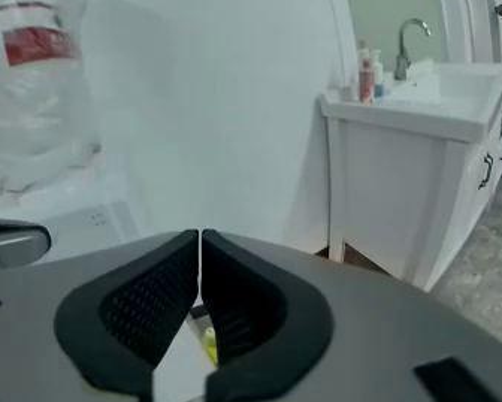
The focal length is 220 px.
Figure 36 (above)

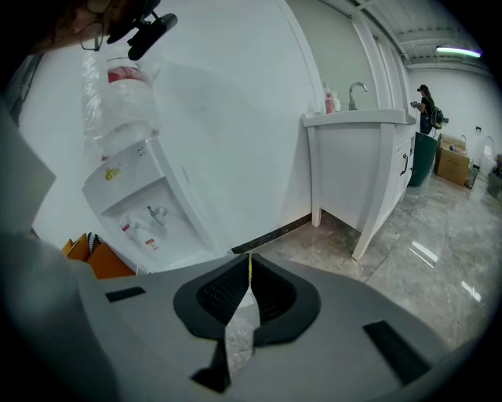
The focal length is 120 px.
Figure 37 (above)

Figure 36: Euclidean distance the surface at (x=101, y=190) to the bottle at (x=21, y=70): 227 mm.
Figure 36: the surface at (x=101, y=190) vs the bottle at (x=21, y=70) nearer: The bottle at (x=21, y=70).
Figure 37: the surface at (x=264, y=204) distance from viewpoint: 752 mm.
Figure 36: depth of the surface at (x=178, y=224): 740 mm.
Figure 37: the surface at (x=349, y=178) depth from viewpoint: 517 mm.
